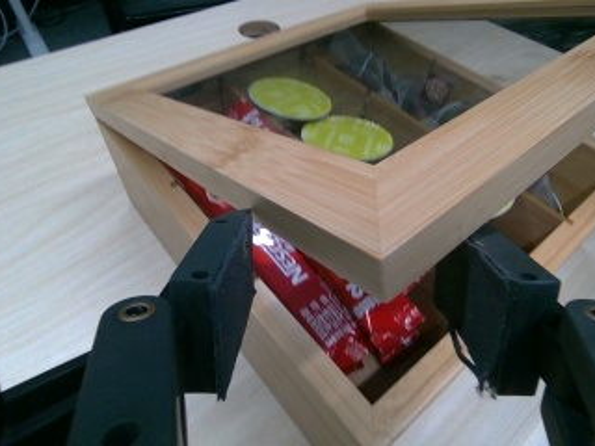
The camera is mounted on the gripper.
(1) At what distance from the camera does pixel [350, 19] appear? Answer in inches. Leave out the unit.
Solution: 12.7
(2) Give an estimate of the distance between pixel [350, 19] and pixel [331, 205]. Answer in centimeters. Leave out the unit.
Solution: 28.6
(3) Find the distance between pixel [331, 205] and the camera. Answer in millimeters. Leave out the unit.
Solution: 88
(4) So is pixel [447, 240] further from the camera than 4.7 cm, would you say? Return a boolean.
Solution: True
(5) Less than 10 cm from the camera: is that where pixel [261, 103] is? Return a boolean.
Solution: False
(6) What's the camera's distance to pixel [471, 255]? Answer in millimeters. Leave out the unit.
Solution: 80
